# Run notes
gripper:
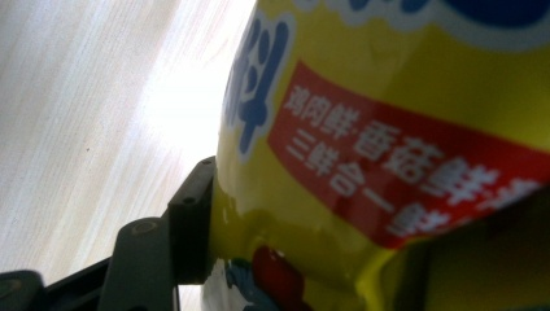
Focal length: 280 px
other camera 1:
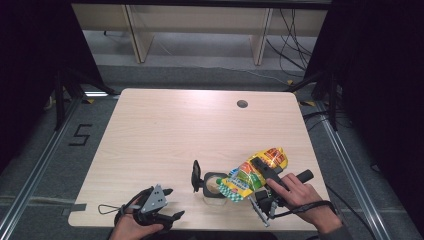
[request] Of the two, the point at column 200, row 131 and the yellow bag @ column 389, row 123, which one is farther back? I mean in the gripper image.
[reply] The point at column 200, row 131
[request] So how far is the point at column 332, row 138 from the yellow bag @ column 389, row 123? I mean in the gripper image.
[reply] 0.010 m
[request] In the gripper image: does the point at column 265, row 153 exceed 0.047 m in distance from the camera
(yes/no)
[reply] Yes
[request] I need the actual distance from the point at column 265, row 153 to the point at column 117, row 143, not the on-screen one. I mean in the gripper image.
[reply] 0.174 m
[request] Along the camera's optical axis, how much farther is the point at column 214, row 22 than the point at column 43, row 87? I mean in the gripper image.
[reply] 0.112 m
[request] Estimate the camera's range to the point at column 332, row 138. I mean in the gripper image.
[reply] 0.053 m
